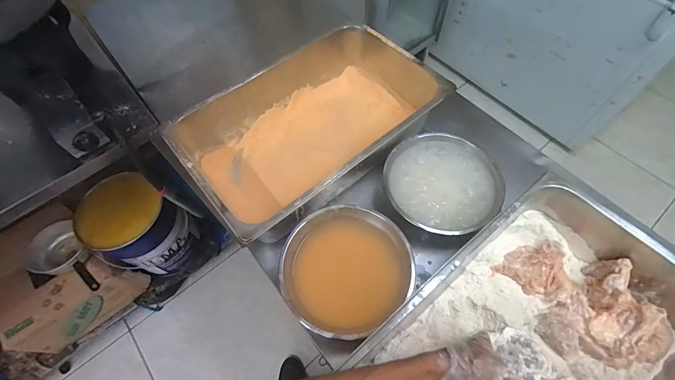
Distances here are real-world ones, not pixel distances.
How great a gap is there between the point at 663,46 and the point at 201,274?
6.705 feet

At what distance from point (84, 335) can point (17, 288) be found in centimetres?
29.8

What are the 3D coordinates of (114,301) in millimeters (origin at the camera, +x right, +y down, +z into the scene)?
(-814, 405, 1180)

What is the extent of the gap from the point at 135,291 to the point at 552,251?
135.6 centimetres

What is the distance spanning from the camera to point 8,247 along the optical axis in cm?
112.9

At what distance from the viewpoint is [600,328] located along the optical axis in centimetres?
52.2

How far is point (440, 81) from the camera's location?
2.253 feet

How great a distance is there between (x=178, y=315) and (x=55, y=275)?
456 mm

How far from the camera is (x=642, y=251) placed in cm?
53.6

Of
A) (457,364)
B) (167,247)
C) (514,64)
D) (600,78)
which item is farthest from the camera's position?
(514,64)

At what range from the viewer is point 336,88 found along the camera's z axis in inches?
33.19

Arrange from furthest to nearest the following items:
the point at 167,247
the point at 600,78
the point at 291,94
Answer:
the point at 600,78
the point at 167,247
the point at 291,94

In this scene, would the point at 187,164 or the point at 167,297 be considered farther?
the point at 167,297

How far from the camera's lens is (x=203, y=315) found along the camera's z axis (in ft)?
4.452

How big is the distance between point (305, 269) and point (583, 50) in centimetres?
166.3

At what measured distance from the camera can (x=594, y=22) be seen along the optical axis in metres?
1.382

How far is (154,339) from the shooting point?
1304 mm

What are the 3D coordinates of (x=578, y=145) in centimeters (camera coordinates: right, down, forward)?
(128.2, -23.6, 171.8)

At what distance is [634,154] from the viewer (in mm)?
1950

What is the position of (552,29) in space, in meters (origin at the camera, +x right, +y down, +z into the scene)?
(1.020, -0.760, 1.535)

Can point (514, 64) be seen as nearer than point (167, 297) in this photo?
No

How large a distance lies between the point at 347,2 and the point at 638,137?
1.926 m

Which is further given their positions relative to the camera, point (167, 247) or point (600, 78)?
point (600, 78)
